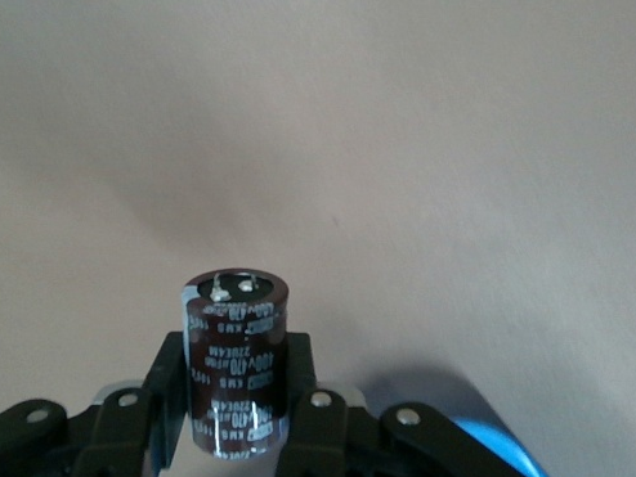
Find the depth of the slippery electrolytic capacitor.
A: 13 centimetres
B: 40 centimetres
C: 23 centimetres
D: 72 centimetres

A

For the slippery electrolytic capacitor, is its width over 4 centimetres?
A: No
B: Yes

A

Estimate the physical length of the slippery electrolytic capacitor from the picture. Roughly is fine.

5 centimetres

